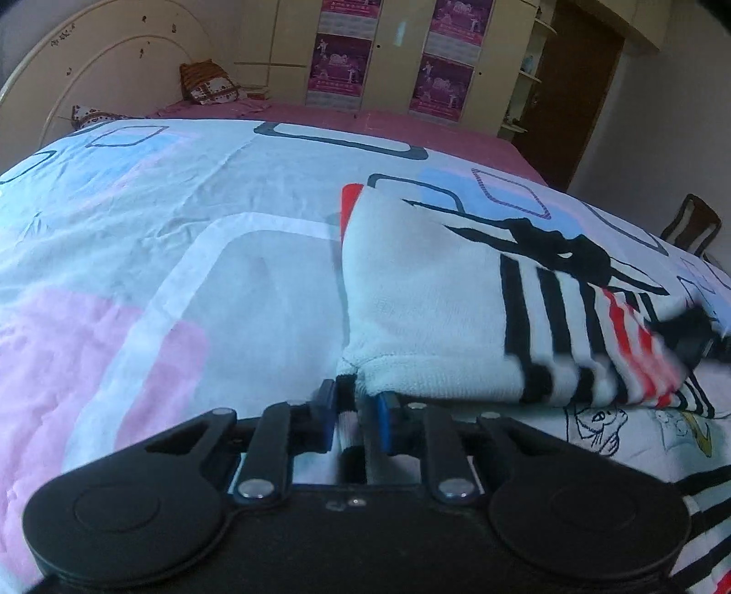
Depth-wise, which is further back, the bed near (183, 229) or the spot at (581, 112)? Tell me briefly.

The spot at (581, 112) is more distant.

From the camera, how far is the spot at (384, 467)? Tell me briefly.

Estimated at 12.5 cm.

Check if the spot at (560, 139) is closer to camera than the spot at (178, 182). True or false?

false

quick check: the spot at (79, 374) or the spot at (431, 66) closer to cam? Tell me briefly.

Closer: the spot at (79, 374)

